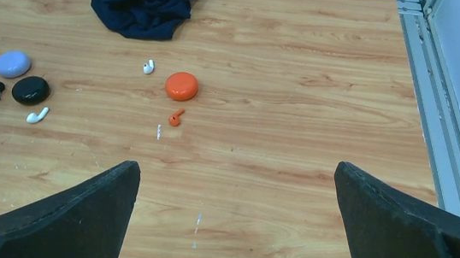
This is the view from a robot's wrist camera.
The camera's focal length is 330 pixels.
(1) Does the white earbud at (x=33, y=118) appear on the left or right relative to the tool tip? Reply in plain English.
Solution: To bring the tool in line with the white earbud at (x=33, y=118), nudge it left.
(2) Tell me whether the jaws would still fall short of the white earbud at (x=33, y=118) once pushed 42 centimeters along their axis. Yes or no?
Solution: no
